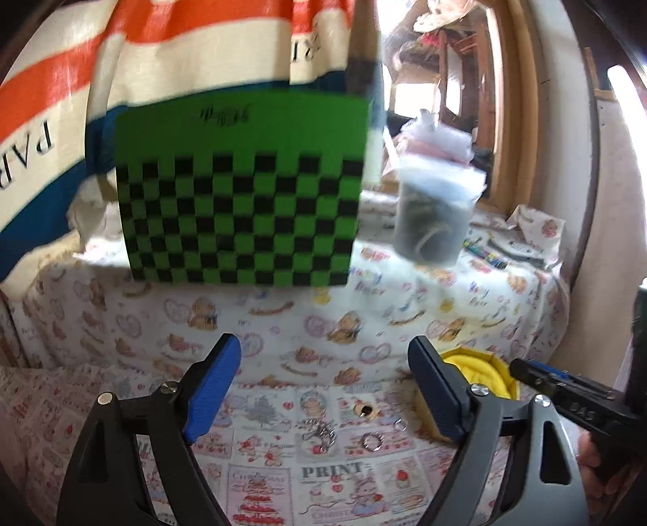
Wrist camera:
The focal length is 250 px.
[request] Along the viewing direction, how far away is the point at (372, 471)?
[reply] Somewhere near 0.163 m.
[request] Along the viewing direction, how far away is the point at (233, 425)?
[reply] Somewhere near 0.196 m.
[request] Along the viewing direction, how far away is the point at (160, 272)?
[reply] Somewhere near 0.159 m.
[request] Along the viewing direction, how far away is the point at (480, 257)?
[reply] Somewhere near 0.269 m.
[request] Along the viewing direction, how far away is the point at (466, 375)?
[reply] Somewhere near 0.247 m.
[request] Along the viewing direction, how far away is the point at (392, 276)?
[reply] Somewhere near 0.212 m.
